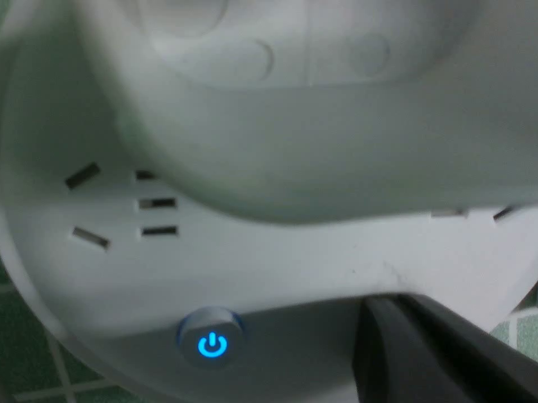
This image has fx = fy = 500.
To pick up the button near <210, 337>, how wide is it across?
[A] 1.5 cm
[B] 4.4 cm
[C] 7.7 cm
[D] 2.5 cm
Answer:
[A] 1.5 cm
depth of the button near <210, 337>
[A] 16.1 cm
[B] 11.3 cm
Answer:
[B] 11.3 cm
